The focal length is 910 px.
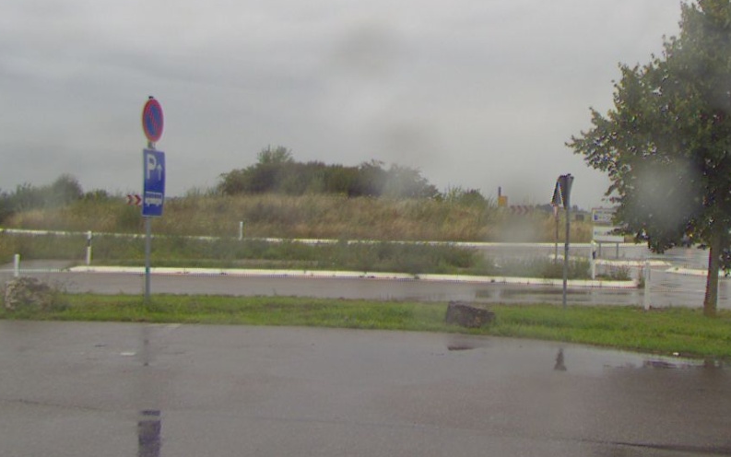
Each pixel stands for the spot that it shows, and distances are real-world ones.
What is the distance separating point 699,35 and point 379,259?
1642 centimetres

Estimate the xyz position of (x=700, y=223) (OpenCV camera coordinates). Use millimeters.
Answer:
(6060, -96, 16351)

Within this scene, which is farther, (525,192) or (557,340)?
(525,192)

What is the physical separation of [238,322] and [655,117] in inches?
304

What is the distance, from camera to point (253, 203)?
49.2 metres

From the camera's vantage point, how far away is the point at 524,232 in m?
49.7

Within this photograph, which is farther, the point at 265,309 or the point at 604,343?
the point at 265,309

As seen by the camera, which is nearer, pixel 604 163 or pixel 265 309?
pixel 265 309

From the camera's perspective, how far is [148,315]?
37.3 ft

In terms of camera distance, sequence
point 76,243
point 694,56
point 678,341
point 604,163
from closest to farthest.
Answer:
point 678,341 < point 694,56 < point 604,163 < point 76,243

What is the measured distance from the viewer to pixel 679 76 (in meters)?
15.0

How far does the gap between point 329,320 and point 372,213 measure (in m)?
39.9

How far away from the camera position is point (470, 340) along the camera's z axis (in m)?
11.8

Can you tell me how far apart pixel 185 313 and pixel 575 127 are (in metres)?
8.19

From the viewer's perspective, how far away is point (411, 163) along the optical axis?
6761 centimetres

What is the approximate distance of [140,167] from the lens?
12.4 metres

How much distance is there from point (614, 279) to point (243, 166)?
41.8 metres

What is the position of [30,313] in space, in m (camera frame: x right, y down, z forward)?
(-4.13, 1.01, 11.30)

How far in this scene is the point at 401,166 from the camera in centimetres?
6620

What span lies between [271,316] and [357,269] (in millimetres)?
17620

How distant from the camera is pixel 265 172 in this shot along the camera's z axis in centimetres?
6458

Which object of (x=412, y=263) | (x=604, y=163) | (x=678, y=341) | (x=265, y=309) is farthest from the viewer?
(x=412, y=263)

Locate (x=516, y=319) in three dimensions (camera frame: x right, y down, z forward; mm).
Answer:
(1959, 1129, 11711)
